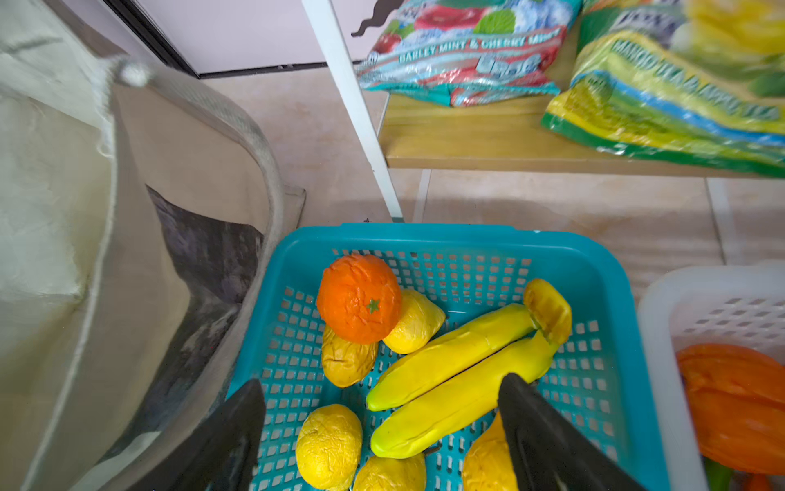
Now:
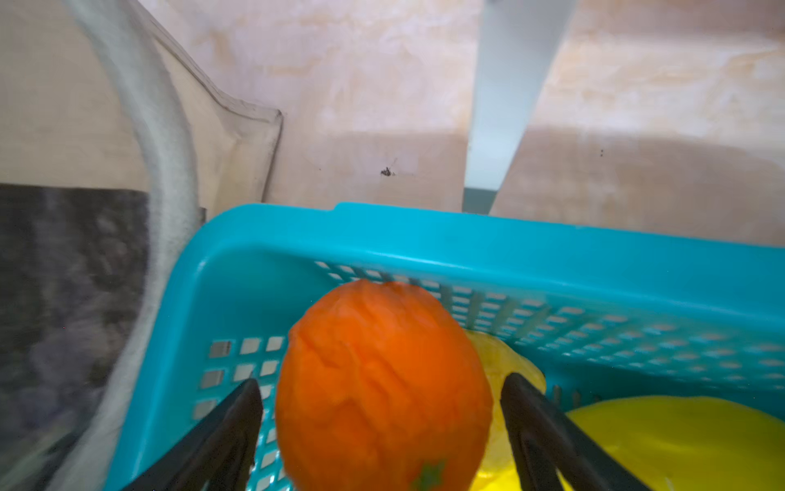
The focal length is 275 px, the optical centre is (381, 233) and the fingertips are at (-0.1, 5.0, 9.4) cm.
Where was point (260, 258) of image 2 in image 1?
[310, 247]
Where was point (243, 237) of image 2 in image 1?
[304, 238]
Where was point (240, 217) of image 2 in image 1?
[302, 231]
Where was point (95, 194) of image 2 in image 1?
[238, 225]
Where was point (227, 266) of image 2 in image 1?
[296, 250]
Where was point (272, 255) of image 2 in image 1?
[315, 244]
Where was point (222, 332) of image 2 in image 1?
[290, 283]
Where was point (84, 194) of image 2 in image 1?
[235, 225]
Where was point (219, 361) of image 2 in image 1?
[288, 297]
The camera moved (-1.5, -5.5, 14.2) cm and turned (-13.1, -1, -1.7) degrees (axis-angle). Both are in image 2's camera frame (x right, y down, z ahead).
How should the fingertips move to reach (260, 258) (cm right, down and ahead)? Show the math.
In image 1: (310, 247)
Lens distortion: small
With the camera's turn undone = (310, 247) rotated by (13.1, 1, 1.7) degrees = (315, 182)
Shift in y = 182 - 258 = -76 px
Pixels from centre = 182 - 233 = -51 px
Depth = (focal length · move down - pixels from centre · move ahead) / shift = (275 · (-5.5) - (-51) · 14.2) / (-76) = (-1512.5 - (-724.2)) / (-76) = -788.3 / (-76) = 10.4 cm
Right of the camera = (x - centre x) · depth / focal length = (260 - 381) · 10.4 / 275 = -4.6 cm
Down from the camera = (y - centre y) · depth / focal length = (258 - 233) · 10.4 / 275 = 0.9 cm
From the fingertips = (right, down, depth) - fingertips = (-4.6, 0.9, 10.4) - (-0.1, 5.0, 9.4) = (-4.5, -4.1, 1.0) cm
If I closed now, would that point be between the fingertips? no
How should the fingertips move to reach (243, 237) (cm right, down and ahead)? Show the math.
In image 1: (304, 238)
Lens distortion: small
With the camera's turn undone = (304, 238) rotated by (13.1, 1, 1.7) degrees = (308, 172)
Shift in x = 308 - 243 = 65 px
Pixels from centre = 308 - 381 = -73 px
Depth = (focal length · move right - pixels from centre · move ahead) / shift = (275 · (-1.5) - (-73) · 14.2) / 65 = (-412.5 - (-1036.6)) / 65 = 624.1 / 65 = 9.6 cm
Right of the camera = (x - centre x) · depth / focal length = (243 - 381) · 9.6 / 275 = -4.8 cm
Down from the camera = (y - centre y) · depth / focal length = (237 - 233) · 9.6 / 275 = 0.1 cm
From the fingertips = (right, down, depth) - fingertips = (-4.8, 0.1, 9.6) - (-0.1, 5.0, 9.4) = (-4.7, -4.9, 0.2) cm
If I closed now, would that point be between the fingertips? no
